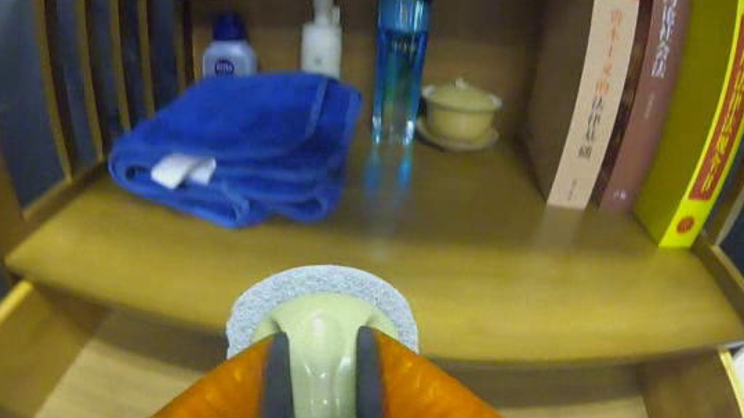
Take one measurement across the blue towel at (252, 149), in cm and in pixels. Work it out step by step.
Physical size: about 19.8 cm
Opposite edges: (109, 158), (350, 144)
Size in the image = sqrt((350 - 109)^2 + (158 - 144)^2) = 241 px
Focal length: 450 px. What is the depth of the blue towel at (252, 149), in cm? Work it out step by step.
Depth = focal length * physical size / size in the image = 450 * 19.8 / 241 = 37.0 cm
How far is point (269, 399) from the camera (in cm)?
9.7
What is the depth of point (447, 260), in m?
0.301
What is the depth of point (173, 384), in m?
0.301
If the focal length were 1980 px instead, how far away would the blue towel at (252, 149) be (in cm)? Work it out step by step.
Depth = focal length * physical size / size in the image = 1980 * 19.8 / 241 = 162.7 cm
